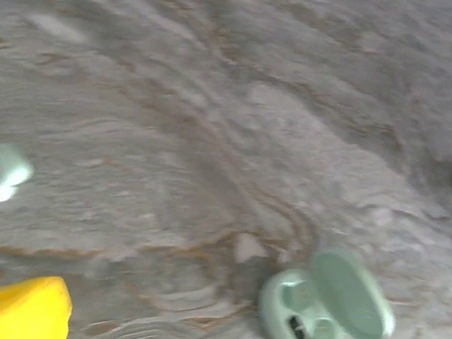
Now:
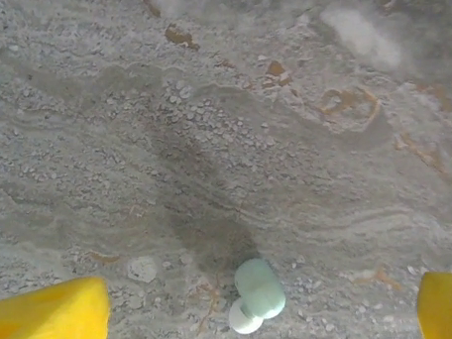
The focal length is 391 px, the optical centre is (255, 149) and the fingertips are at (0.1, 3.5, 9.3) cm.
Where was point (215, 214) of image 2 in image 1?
out of view
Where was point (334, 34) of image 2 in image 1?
[37, 25]
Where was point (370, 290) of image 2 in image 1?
[104, 173]
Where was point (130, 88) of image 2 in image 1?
out of view
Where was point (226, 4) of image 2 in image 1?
out of view
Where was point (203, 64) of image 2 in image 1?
out of view
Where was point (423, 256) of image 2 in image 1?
[136, 147]
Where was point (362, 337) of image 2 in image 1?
[107, 209]
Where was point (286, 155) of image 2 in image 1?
[16, 87]
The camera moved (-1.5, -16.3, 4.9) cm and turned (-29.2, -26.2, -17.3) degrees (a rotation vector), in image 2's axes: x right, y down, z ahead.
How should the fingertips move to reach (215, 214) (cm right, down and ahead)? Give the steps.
In image 1: out of view, so can't triangulate
Estimated depth ≈ 14.1 cm
Right of the camera = (x - centre x) * depth / focal length = (215 - 255) * 14.1 / 391 = -1.4 cm
Down from the camera = (y - centre y) * depth / focal length = (214 - 149) * 14.1 / 391 = 2.3 cm
From the fingertips = (right, down, depth) - fingertips = (-1.4, 2.3, 14.1) - (0.1, 3.5, 9.3) = (-1.5, -1.2, 4.8) cm
Between the fingers? no
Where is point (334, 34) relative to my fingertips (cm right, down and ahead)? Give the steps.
In image 1: (37, 25)
Lens distortion: small
With the camera's turn undone = (37, 25) rotated by (29.2, 26.2, 17.3) degrees = (286, -280)
Shift in y = -280 - 34 = -314 px
Pixels from centre = -280 - 149 = -429 px
Depth = (focal length * move down - pixels from centre * move ahead) / shift = (391 * (-16.3) - (-429) * 4.9) / (-314) = (-6373.3 - (-2102.1)) / (-314) = -4271.2 / (-314) = 13.6 cm
Right of the camera = (x - centre x) * depth / focal length = (334 - 255) * 13.6 / 391 = 2.7 cm
Down from the camera = (y - centre y) * depth / focal length = (34 - 149) * 13.6 / 391 = -4.0 cm
From the fingertips = (right, down, depth) - fingertips = (2.7, -4.0, 13.6) - (0.1, 3.5, 9.3) = (2.6, -7.5, 4.3) cm
Between the fingers? no
